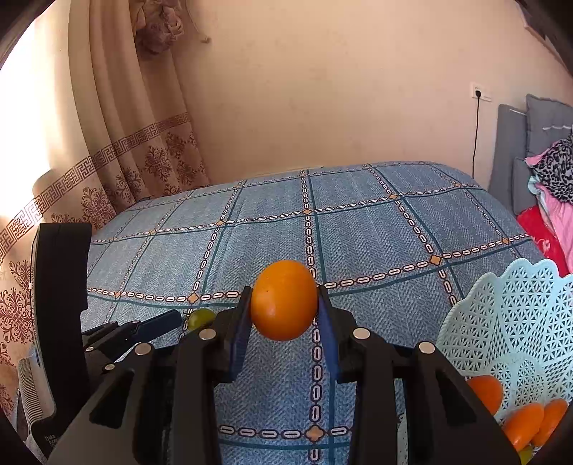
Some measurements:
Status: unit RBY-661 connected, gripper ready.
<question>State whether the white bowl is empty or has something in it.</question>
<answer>The white bowl has some fruit in it.</answer>
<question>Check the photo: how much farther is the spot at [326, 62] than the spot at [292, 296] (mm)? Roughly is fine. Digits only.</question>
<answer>618</answer>
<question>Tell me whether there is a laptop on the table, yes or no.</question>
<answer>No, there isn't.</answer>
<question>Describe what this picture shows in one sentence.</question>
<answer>A black gripper holds a round orange fruit above a table with a blue patterned cloth, with a white bowl of more fruit at the right and a curtain at the left.</answer>
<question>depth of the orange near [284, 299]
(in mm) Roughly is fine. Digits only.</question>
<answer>100</answer>
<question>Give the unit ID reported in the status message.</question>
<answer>The unit ID is RBY-661.</answer>
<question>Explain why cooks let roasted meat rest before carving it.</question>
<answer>Resting lets the juices settle back into the meat so that less runs out when it is cut.</answer>
